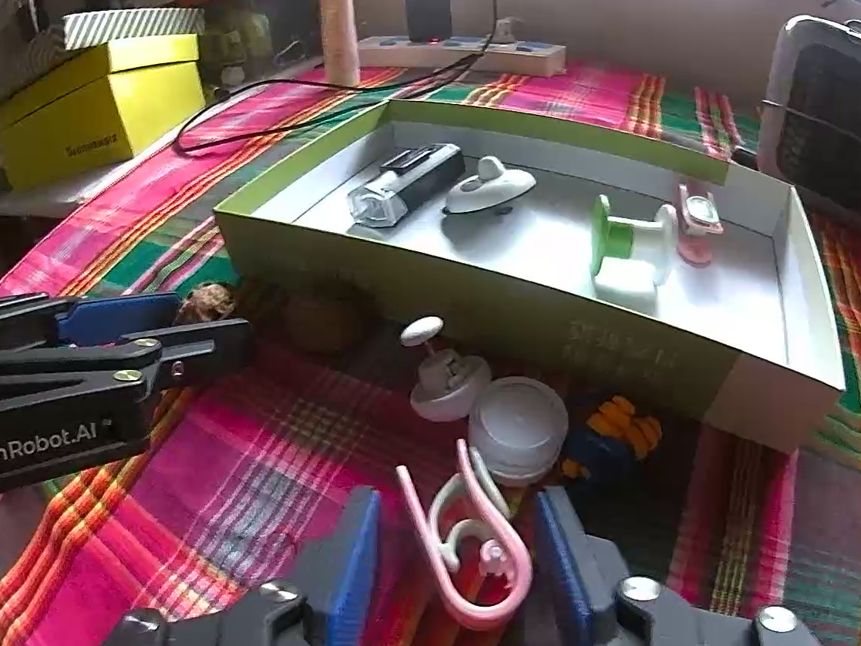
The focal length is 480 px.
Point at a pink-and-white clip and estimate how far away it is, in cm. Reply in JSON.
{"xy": [501, 554], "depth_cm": 10.5}
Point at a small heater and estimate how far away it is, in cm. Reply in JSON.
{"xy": [822, 139], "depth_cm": 19.6}
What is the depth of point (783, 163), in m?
0.225
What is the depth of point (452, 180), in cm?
23.3
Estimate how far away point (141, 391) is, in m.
0.091
